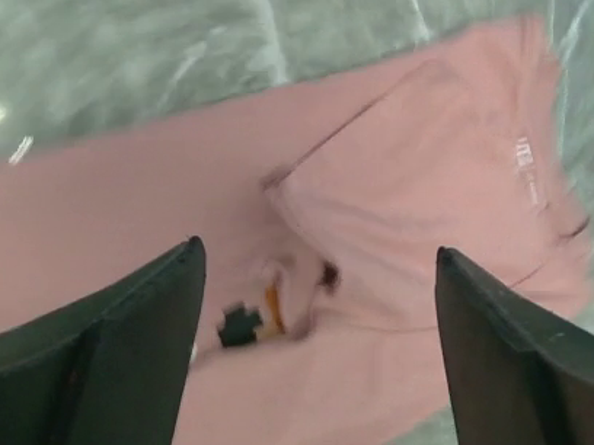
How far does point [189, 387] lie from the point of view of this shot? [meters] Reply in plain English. Looking through the camera, point [189, 387] is about 0.333 meters away.
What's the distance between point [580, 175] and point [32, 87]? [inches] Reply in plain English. The distance separating point [580, 175] and point [32, 87] is roughly 16.1 inches.
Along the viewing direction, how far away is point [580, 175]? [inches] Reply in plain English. The distance between the lens and point [580, 175] is 18.1 inches.
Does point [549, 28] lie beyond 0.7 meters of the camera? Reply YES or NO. NO
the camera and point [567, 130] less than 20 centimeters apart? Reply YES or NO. NO
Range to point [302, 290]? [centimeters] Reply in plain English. Point [302, 290] has a depth from the camera of 35.4 centimeters.
